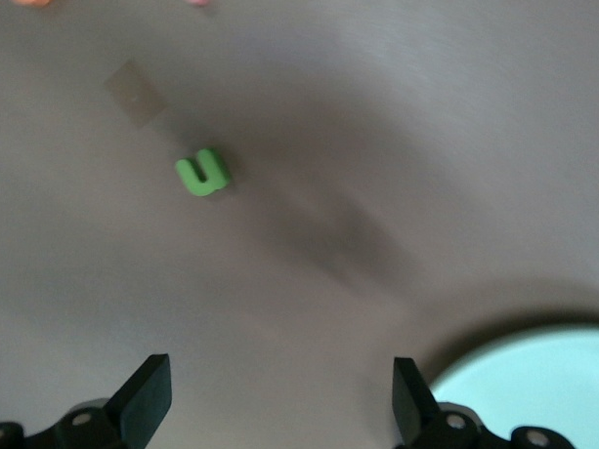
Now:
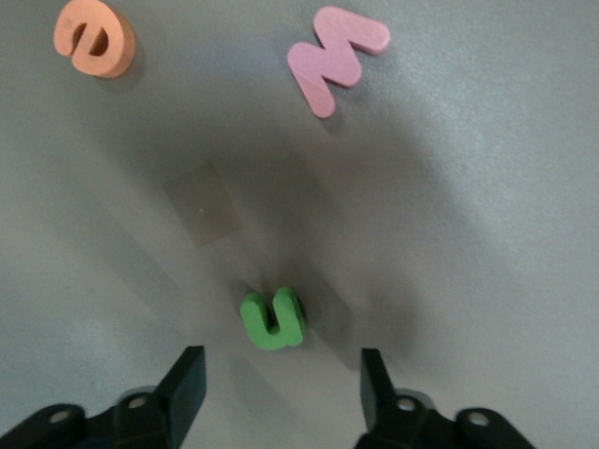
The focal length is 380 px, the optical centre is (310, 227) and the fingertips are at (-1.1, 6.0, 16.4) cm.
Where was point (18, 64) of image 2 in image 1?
out of view
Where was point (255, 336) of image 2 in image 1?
[191, 186]
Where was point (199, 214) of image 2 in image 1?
[134, 101]
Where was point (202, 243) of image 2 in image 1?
[142, 123]
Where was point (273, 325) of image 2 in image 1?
[205, 178]
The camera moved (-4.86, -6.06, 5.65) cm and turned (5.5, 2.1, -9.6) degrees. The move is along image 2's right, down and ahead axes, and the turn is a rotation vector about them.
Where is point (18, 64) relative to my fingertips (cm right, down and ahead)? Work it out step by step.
In image 1: out of view, so can't triangulate
Depth ≈ 14.7 cm
Right of the camera ≈ -11.5 cm
Down from the camera ≈ -6.4 cm
Offset = (right, down, depth) - fingertips = (-11.5, -6.4, 14.7) - (-1.1, 6.0, 16.4) = (-10.4, -12.4, -1.7) cm
Between the fingers? no
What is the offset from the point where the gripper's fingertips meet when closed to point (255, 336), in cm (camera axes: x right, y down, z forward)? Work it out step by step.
In image 1: (191, 186)
Lens distortion: small
With the camera's turn undone = (191, 186) rotated by (-5.5, -2.1, 9.6) degrees = (182, 202)
Shift in y = 202 - 336 = -134 px
Pixels from centre = 202 - 227 = -25 px
Depth = (focal length × move down - pixels from centre × move ahead) / shift = (380 × (-6.06) - (-25) × 5.65) / (-134) = (-2302.8 - (-141.25)) / (-134) = -2161.55 / (-134) = 16.1 cm
Right of the camera = (x - centre x) × depth / focal length = (255 - 310) × 16.1 / 380 = -2.3 cm
Down from the camera = (y - centre y) × depth / focal length = (336 - 227) × 16.1 / 380 = 4.6 cm
Offset = (right, down, depth) - fingertips = (-2.3, 4.6, 16.1) - (-1.1, 6.0, 16.4) = (-1.2, -1.4, -0.3) cm
Between the fingers? maybe
